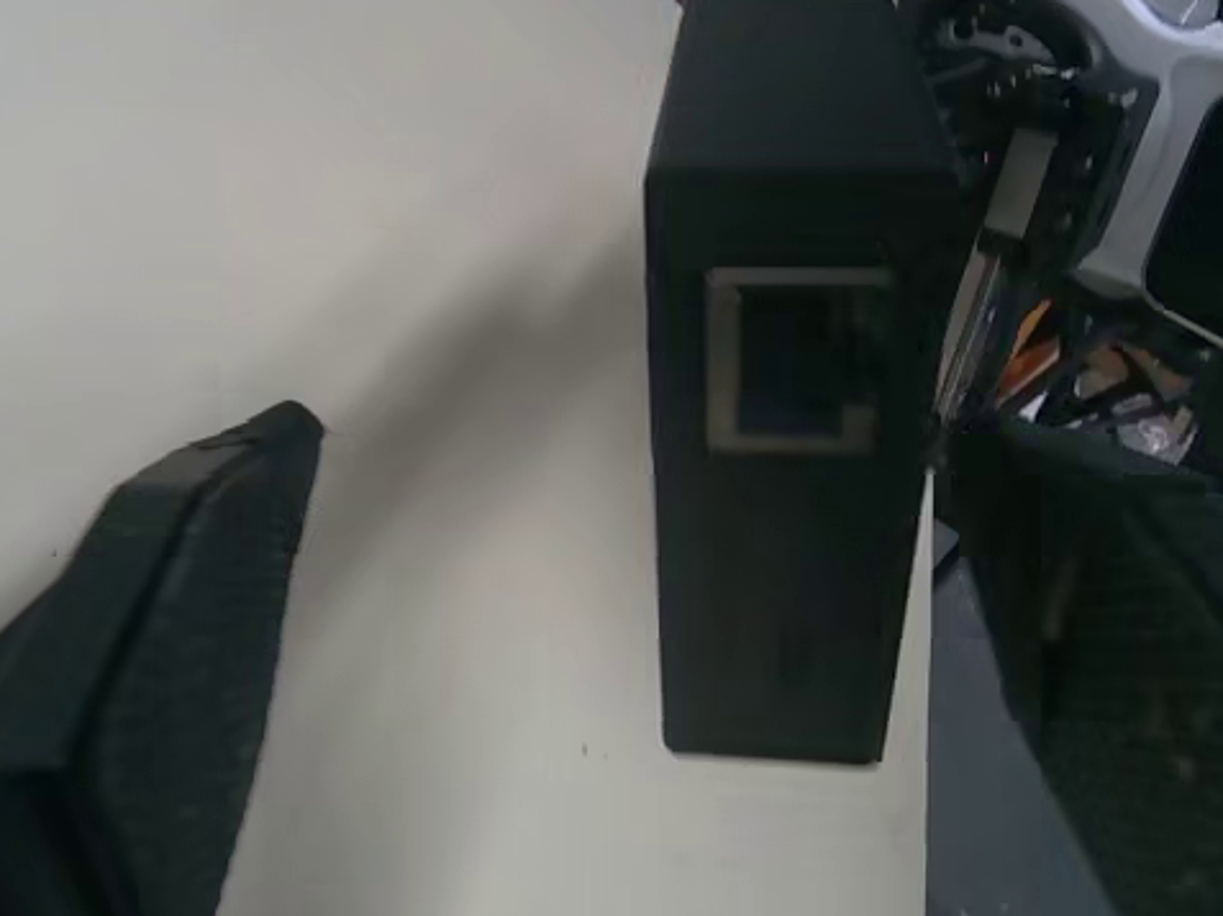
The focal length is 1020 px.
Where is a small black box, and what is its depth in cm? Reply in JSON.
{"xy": [801, 183], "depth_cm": 7.4}
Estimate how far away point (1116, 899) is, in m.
0.072
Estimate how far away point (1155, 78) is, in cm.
16.3
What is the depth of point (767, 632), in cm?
9.1
